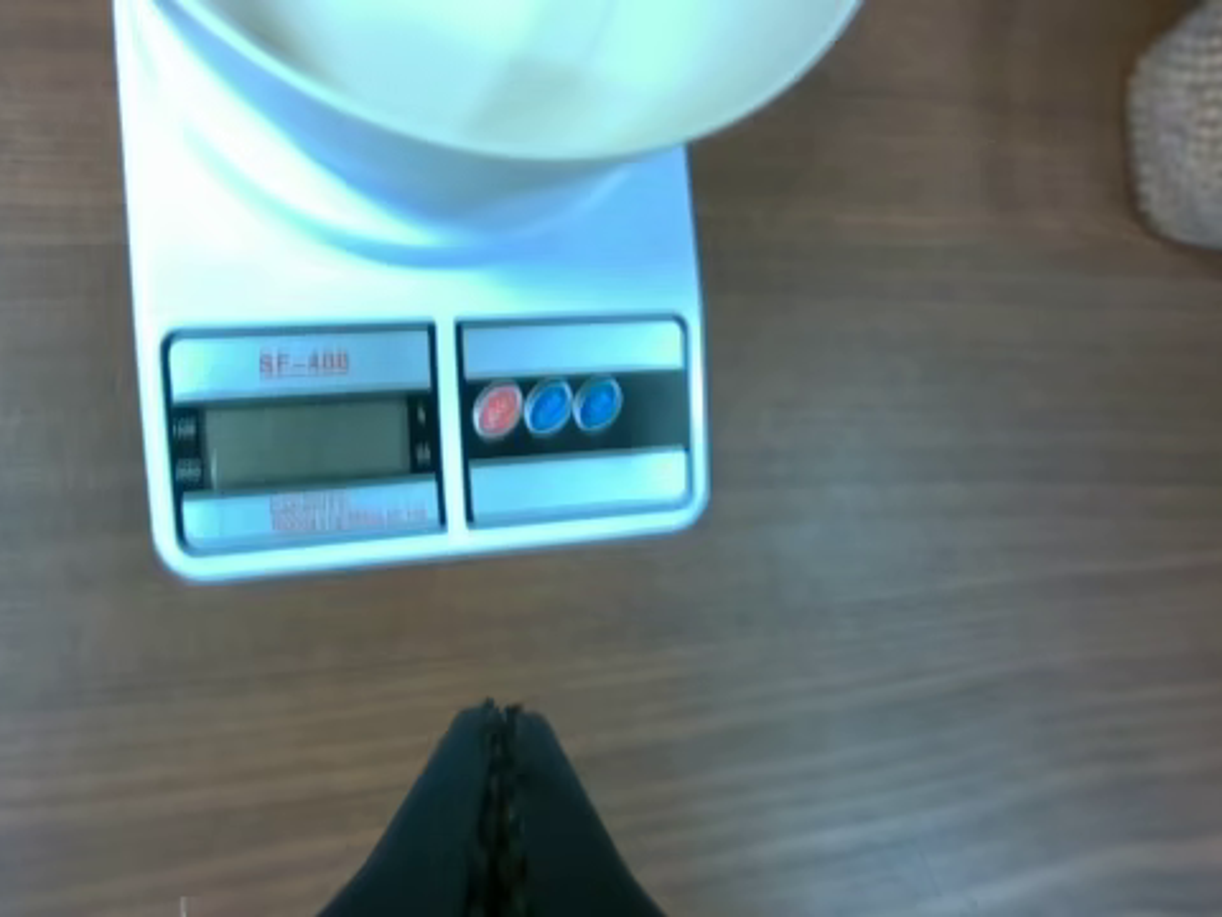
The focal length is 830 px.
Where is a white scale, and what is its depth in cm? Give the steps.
Location: (421, 380)
Edges: (135, 292), (694, 256)
Apparent span = sqrt((694 - 135)^2 + (292 - 256)^2) = 560 px
Real span ≈ 15.0 cm
Depth = focal length * real span / apparent span = 830 * 15.0 / 560 = 22.2 cm
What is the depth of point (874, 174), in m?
0.286
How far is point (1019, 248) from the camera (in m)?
0.302
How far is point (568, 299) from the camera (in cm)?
22.8
